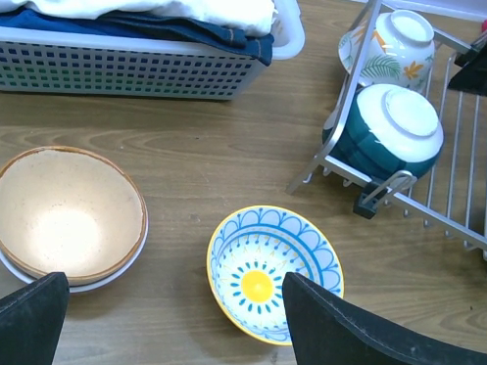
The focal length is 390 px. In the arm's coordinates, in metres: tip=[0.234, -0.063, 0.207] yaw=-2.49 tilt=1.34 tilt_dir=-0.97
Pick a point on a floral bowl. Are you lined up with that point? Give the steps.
Floral bowl: pixel (263, 243)
Where the gripper would land, going straight down: (136, 357)
Gap right in the image: about 0.113 m
Gap up in the image: about 0.105 m
Image right, in the arm's axes = (cos(yaw), sin(yaw)) = (cos(-2.49), sin(-2.49)) = (-0.795, -0.606)
Image up, in the arm's axes = (-sin(yaw), cos(yaw)) = (0.606, -0.795)
Move = gap right * image right + gap up * image up = 0.113 * (-0.795, -0.606) + 0.105 * (0.606, -0.795) = (-0.026, -0.152) m
Target = tip + move = (0.234, -0.063) + (-0.026, -0.152) = (0.208, -0.215) m
Distance to move = sqrt((-0.026)^2 + (-0.152)^2) = 0.154 m
Lined up (within 0.02 m)? 0.154 >= 0.02, so no
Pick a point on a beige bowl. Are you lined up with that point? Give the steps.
Beige bowl: pixel (65, 211)
Where the gripper would land, going straight down: (136, 357)
Gap right in the image: about -0.070 m
Gap up in the image: about 0.114 m
Image right, in the arm's axes = (cos(yaw), sin(yaw)) = (cos(-2.49), sin(-2.49)) = (-0.795, -0.606)
Image up, in the arm's axes = (-sin(yaw), cos(yaw)) = (0.606, -0.795)
Move = gap right * image right + gap up * image up = -0.070 * (-0.795, -0.606) + 0.114 * (0.606, -0.795) = (0.125, -0.048) m
Target = tip + move = (0.234, -0.063) + (0.125, -0.048) = (0.359, -0.111) m
Distance to move = sqrt(0.125^2 + (-0.048)^2) = 0.134 m
Lined up (within 0.02 m)? 0.134 >= 0.02, so no
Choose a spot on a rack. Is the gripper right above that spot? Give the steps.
Rack: pixel (450, 205)
Where the gripper would land, going straight down: (136, 357)
Gap right in the image: about 0.363 m
Gap up in the image: about 0.183 m
Image right, in the arm's axes = (cos(yaw), sin(yaw)) = (cos(-2.49), sin(-2.49)) = (-0.795, -0.606)
Image up, in the arm's axes = (-sin(yaw), cos(yaw)) = (0.606, -0.795)
Move = gap right * image right + gap up * image up = 0.363 * (-0.795, -0.606) + 0.183 * (0.606, -0.795) = (-0.178, -0.365) m
Target = tip + move = (0.234, -0.063) + (-0.178, -0.365) = (0.056, -0.428) m
Distance to move = sqrt((-0.178)^2 + (-0.365)^2) = 0.406 m
Lined up (within 0.02 m)? 0.406 >= 0.02, so no
